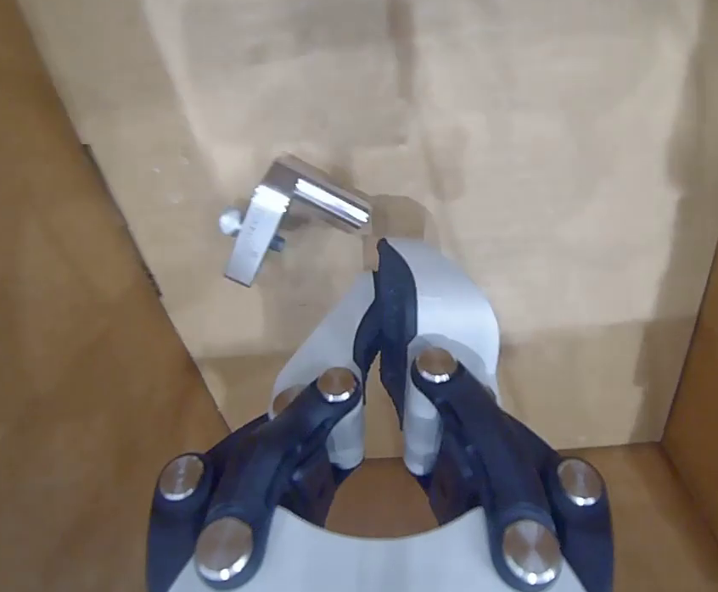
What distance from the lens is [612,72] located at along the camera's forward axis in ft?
0.348

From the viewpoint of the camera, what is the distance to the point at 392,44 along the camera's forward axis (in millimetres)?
111

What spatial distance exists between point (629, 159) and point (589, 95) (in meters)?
0.026

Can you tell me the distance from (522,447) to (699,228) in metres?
0.117

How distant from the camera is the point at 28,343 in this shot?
0.391ft

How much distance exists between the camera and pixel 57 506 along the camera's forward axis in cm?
12.2

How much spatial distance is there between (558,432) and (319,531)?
0.544 feet

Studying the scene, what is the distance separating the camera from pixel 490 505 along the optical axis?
2.53 inches

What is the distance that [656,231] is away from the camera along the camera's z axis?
0.430 feet

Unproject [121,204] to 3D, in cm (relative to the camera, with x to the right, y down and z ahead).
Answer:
(-8.8, -3.4, 15.3)

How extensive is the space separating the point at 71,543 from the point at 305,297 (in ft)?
0.342

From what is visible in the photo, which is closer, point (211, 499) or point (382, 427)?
point (211, 499)

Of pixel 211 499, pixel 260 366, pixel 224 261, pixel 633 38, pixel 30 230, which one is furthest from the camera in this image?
pixel 260 366

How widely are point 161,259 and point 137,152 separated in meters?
0.043

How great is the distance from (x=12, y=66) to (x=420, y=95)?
4.77 inches

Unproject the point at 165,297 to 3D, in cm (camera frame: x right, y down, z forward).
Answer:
(-8.2, 0.0, 17.5)

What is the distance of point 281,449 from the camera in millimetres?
78

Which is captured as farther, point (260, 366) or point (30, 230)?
point (260, 366)

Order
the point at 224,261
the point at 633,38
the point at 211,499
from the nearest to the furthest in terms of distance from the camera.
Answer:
1. the point at 211,499
2. the point at 633,38
3. the point at 224,261

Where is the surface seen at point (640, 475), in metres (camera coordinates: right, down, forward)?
(0.132, 0.086, 0.180)

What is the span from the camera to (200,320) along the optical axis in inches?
7.08

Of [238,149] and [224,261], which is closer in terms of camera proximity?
[238,149]

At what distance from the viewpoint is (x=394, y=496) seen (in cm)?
20.2
